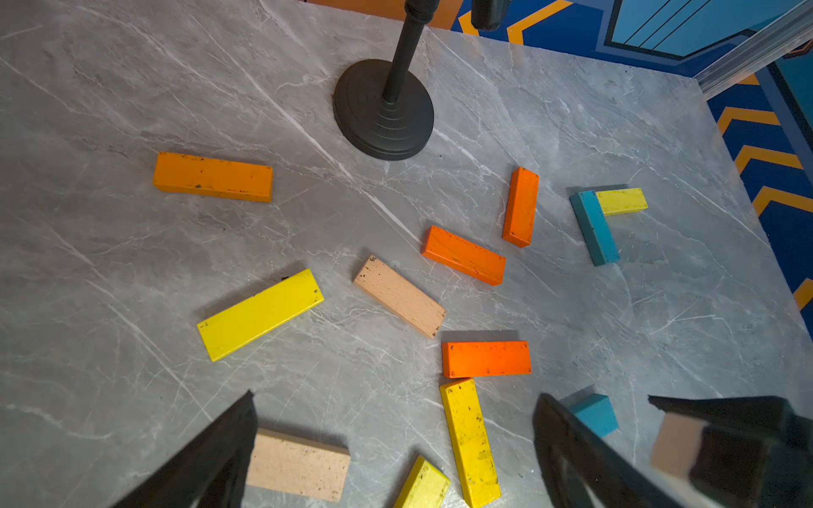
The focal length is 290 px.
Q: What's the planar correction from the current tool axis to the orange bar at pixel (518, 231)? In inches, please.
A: right by 5.3 in / down by 1.6 in
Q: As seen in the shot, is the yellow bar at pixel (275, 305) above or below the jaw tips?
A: above
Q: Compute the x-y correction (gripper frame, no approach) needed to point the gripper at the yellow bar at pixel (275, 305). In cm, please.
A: left by 9.8 cm / down by 5.4 cm
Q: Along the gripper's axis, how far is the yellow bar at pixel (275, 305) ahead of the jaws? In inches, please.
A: 4.8 in
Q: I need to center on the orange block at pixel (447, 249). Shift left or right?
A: right
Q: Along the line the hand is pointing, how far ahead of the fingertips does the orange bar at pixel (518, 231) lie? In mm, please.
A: 232 mm
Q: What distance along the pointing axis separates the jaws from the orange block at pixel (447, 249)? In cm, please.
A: 19.5 cm
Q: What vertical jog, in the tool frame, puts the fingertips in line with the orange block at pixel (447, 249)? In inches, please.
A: down by 1.7 in
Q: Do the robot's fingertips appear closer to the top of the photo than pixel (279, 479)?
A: yes
